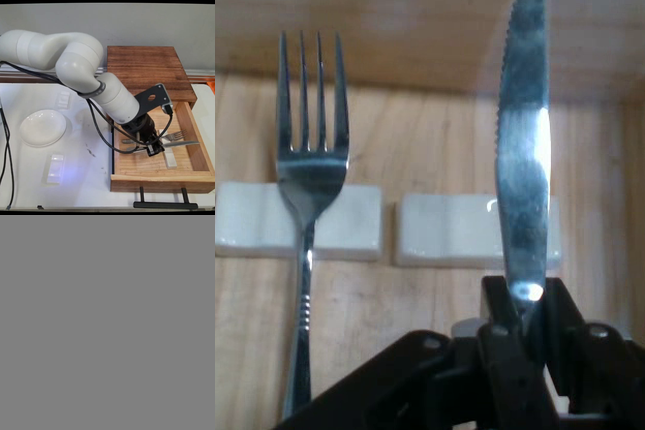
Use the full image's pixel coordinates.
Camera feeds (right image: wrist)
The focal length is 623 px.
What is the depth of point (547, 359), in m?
0.159
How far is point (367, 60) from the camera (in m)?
0.305
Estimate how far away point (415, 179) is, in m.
0.305
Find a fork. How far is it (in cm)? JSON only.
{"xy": [310, 159], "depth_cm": 27.8}
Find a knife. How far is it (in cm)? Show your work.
Position in the image: (525, 159)
Edge pixels: (497, 149), (550, 149)
Apparent size = 550 - 497 = 53 px
True size ≈ 1.4 cm
Depth = focal length * true size / apparent size = 623 * 1.4 / 53 = 16.5 cm
